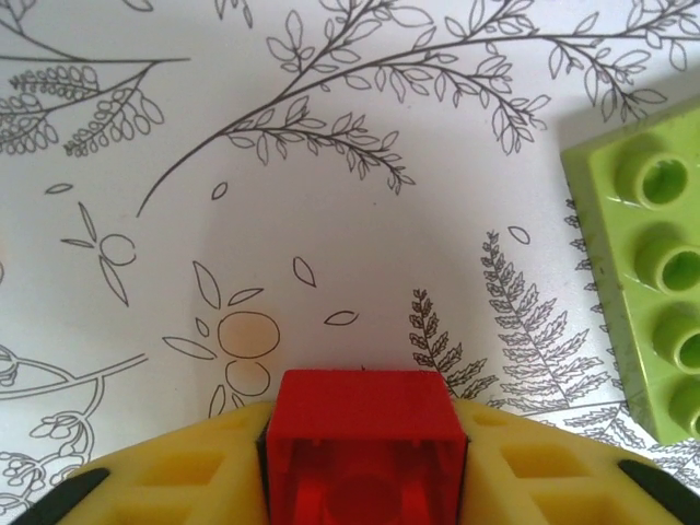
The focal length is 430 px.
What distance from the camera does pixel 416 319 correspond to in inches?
3.46

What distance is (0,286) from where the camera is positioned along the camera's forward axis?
8.4 cm

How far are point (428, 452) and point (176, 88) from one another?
0.077 meters

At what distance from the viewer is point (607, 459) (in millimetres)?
63

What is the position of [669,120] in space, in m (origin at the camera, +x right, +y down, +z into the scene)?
(0.052, -0.023, 0.069)

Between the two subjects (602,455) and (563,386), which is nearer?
(602,455)

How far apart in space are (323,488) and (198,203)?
5.6cm

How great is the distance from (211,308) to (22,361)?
4.3 centimetres

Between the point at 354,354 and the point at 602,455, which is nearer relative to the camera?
the point at 602,455

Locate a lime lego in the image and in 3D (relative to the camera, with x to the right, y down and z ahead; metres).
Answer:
(651, 275), at (0.051, 0.002, 0.072)

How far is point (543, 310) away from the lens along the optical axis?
0.088 m

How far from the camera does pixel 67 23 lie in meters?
0.072

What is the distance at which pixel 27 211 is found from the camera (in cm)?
8.0

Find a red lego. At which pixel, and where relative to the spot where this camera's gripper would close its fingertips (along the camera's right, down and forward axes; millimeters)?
(368, 459), offset (1, -1, -21)

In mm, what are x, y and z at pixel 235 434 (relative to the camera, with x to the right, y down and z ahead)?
(-21, 30, 74)

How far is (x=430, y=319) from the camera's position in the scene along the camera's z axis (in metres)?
0.088

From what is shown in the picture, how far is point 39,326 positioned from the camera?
0.087 m

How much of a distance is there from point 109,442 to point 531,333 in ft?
0.314
